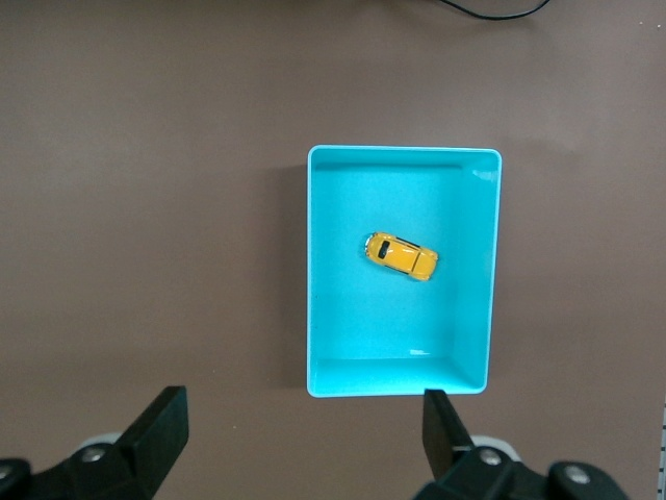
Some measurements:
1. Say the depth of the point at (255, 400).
62.3 cm or so.
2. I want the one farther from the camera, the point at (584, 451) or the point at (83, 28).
The point at (584, 451), I'd say.
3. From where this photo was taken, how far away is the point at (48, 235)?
Estimated at 57.3 cm.
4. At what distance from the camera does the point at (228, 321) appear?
Depth: 60.6 cm.
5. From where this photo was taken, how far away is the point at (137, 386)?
Its depth is about 60.7 cm.
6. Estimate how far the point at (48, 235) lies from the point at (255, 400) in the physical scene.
I'd say 38.7 cm.
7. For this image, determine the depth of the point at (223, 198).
Roughly 58.5 cm.
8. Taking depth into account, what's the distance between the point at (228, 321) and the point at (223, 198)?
approx 18.3 cm
